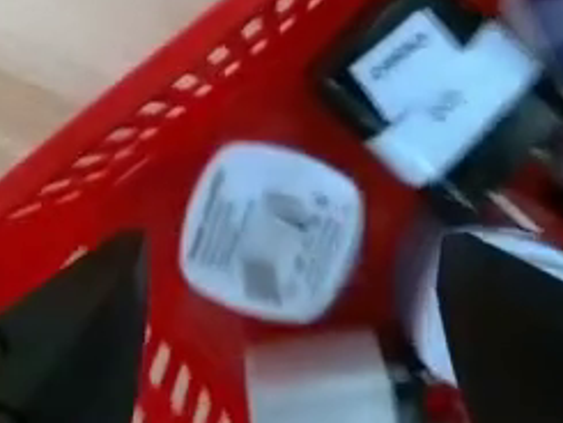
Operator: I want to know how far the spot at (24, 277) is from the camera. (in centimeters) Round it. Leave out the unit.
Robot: 13
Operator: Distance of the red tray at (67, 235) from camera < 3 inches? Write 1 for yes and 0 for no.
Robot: 0
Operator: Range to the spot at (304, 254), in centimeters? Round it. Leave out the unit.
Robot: 14
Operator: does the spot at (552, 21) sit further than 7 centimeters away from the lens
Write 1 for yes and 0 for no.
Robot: 1
